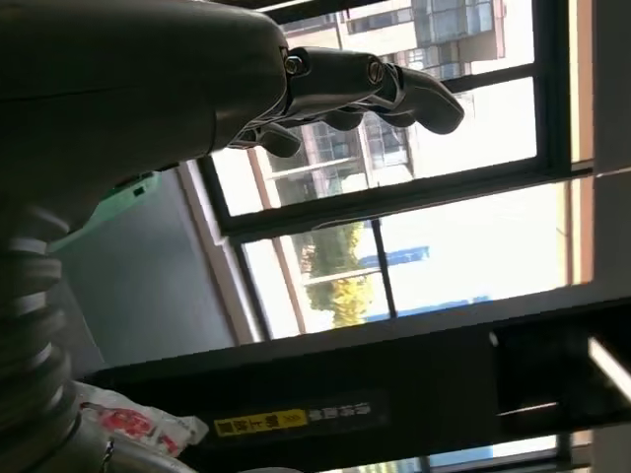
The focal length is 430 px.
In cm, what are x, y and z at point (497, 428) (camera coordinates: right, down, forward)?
(18.9, 19.9, 42.4)

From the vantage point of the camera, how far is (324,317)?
2.937m

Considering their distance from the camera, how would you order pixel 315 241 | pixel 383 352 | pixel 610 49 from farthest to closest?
1. pixel 315 241
2. pixel 610 49
3. pixel 383 352

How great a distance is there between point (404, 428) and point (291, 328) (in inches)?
102.59

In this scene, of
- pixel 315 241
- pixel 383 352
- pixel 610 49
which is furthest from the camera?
pixel 315 241

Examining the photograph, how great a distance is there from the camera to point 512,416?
41.7 cm

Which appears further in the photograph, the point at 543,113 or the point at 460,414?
the point at 543,113

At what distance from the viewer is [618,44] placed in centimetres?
197.0

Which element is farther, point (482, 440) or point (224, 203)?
point (224, 203)

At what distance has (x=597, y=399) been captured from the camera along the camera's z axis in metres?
0.397

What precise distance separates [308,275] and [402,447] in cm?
239.3

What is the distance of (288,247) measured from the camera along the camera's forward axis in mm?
2788

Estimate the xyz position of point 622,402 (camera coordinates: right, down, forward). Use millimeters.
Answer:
(304, 164, 394)

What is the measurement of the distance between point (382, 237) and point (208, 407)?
7.486 ft

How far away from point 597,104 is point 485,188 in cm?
69.4

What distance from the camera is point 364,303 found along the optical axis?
2848 mm

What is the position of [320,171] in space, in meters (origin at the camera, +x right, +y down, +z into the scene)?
(0.037, -0.388, 2.562)

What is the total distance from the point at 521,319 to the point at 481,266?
2432 millimetres

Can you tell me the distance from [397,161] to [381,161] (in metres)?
0.098

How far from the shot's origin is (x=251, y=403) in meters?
0.447

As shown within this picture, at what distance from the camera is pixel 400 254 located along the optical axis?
269.2 cm

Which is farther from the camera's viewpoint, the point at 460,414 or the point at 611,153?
the point at 611,153

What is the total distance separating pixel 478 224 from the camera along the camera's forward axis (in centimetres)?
255.2
